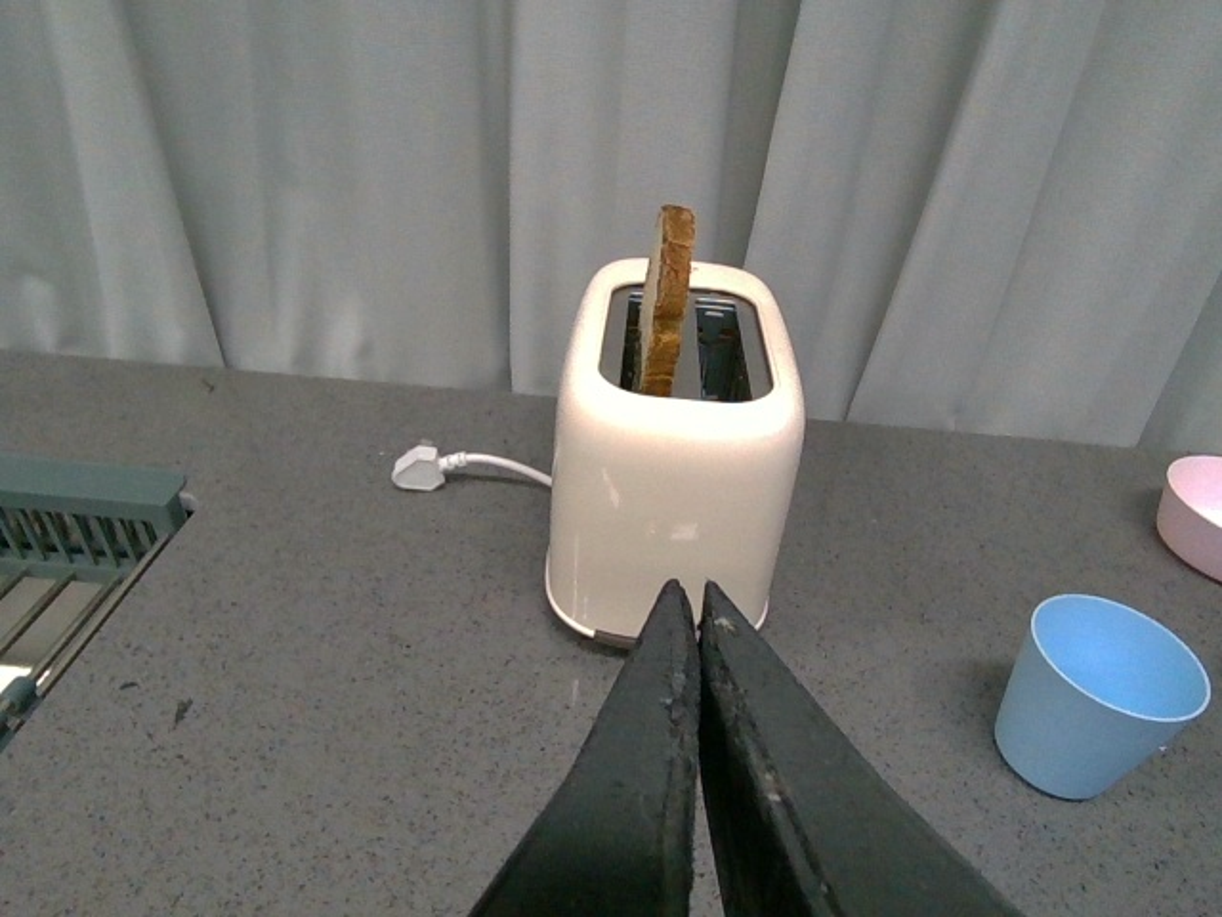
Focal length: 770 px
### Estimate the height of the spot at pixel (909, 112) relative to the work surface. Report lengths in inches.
It's 10.2 in up.

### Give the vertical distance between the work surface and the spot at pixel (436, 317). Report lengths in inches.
Its height is 2.5 in.

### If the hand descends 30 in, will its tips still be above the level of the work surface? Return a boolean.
false

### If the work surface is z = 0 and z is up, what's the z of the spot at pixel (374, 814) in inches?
It's 0.0 in up.

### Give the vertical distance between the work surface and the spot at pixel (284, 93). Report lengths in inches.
It's 9.3 in up.

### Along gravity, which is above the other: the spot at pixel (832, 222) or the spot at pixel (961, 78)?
The spot at pixel (961, 78) is higher.

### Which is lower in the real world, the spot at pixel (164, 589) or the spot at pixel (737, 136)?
The spot at pixel (164, 589) is lower.

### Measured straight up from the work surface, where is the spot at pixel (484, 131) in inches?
It's 8.7 in up.

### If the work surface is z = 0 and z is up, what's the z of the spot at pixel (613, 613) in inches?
Its height is 1.6 in.

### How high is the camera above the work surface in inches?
The camera is at 13.7 in.

